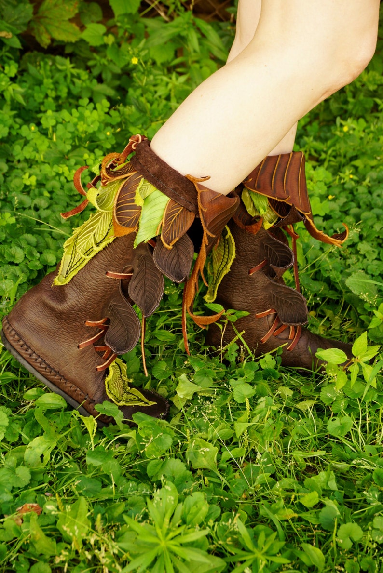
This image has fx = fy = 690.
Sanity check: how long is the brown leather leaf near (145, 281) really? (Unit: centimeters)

9.6

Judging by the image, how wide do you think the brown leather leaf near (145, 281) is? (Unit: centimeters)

4.5

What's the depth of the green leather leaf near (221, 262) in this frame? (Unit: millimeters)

1037

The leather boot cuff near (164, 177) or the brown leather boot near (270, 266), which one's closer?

leather boot cuff

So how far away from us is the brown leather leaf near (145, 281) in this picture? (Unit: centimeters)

90.5

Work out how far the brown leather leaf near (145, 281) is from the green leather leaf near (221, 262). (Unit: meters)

0.171

